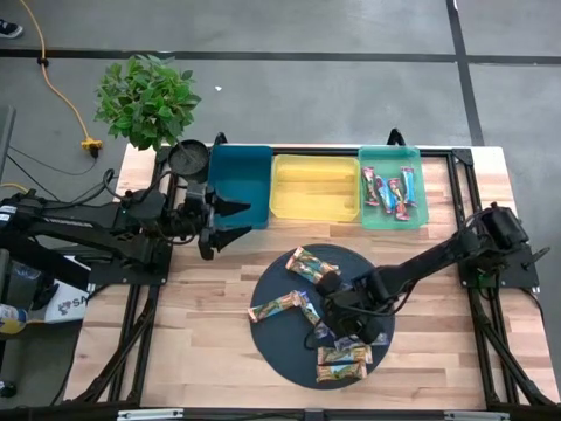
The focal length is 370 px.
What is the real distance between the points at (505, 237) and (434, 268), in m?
0.136
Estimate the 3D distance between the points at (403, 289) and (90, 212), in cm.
63.0
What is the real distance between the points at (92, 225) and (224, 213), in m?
0.257
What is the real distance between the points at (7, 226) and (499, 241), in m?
0.943
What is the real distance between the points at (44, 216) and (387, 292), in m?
0.679
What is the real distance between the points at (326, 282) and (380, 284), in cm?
18.4
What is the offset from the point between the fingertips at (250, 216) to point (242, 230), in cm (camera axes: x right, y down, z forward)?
-1.1, 2.7, -3.5
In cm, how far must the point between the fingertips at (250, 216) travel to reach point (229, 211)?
6.2
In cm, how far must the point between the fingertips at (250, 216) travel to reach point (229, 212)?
6.3
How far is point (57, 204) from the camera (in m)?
0.728
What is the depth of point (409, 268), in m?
0.715
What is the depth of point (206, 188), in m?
0.792
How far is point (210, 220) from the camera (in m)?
0.753
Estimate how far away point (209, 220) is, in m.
0.754
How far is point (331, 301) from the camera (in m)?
0.757
